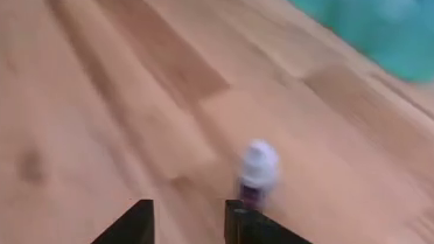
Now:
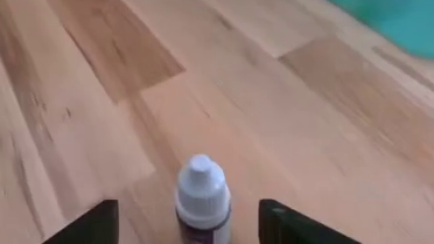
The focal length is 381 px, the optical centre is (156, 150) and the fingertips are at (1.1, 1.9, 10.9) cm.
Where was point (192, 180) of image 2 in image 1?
[256, 157]
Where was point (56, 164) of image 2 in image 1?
[143, 152]
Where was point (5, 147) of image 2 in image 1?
[102, 141]
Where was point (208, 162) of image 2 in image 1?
[263, 145]
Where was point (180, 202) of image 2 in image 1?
[245, 172]
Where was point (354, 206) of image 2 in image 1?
[356, 185]
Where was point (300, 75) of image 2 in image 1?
[317, 92]
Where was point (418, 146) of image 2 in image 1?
[401, 145]
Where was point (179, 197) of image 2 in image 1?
[241, 169]
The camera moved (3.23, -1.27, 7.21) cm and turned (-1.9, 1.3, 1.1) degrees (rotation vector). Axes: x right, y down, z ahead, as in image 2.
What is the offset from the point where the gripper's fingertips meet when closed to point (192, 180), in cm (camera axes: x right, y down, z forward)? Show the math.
In image 1: (256, 157)
Lens distortion: small
Without the rotation = (256, 157) rotated by (1.9, -1.3, -1.1) degrees = (247, 143)
Parallax in x = 247 - 192 = 55 px
Pixels from centre = 247 - 156 = 91 px
Depth = (focal length * move right - pixels from centre * move ahead) / parallax = (381 * 3.23 - 91 * 7.21) / 55 = (1230.63 - 656.11) / 55 = 574.52 / 55 = 10.4 cm
Right of the camera = (x - centre x) * depth / focal length = (192 - 156) * 10.4 / 381 = 1.0 cm
Down from the camera = (y - centre y) * depth / focal length = (180 - 150) * 10.4 / 381 = 0.8 cm
Offset = (right, down, depth) - fingertips = (1.0, 0.8, 10.4) - (1.1, 1.9, 10.9) = (-0.1, -1.1, -0.5) cm
Is that point where the fingertips would close? maybe
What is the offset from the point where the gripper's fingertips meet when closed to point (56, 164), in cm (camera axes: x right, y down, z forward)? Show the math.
In image 1: (143, 152)
Lens distortion: small
Without the rotation = (143, 152) rotated by (1.9, -1.3, -1.1) degrees = (134, 140)
Parallax in x = 134 - 56 = 78 px
Pixels from centre = 134 - 156 = -22 px
Depth = (focal length * move right - pixels from centre * move ahead) / parallax = (381 * 3.23 - (-22) * 7.21) / 78 = (1230.63 - (-158.62)) / 78 = 1389.25 / 78 = 17.8 cm
Right of the camera = (x - centre x) * depth / focal length = (56 - 156) * 17.8 / 381 = -4.7 cm
Down from the camera = (y - centre y) * depth / focal length = (164 - 150) * 17.8 / 381 = 0.7 cm
Offset = (right, down, depth) - fingertips = (-4.7, 0.7, 17.8) - (1.1, 1.9, 10.9) = (-5.8, -1.2, 6.9) cm
Is that point where the fingertips would close? no
